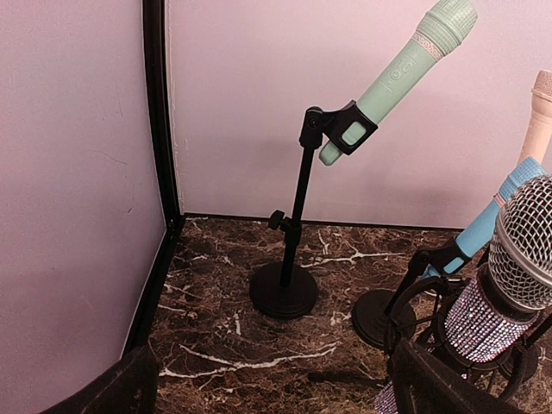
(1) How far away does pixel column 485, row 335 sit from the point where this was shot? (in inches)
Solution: around 4.1 in
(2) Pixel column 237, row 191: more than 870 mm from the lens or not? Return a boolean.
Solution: false
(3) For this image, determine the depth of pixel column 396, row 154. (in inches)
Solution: around 22.0 in
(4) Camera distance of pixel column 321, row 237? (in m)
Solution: around 0.595 m
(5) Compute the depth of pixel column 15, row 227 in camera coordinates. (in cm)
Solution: around 19.2 cm
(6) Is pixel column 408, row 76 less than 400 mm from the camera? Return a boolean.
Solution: true
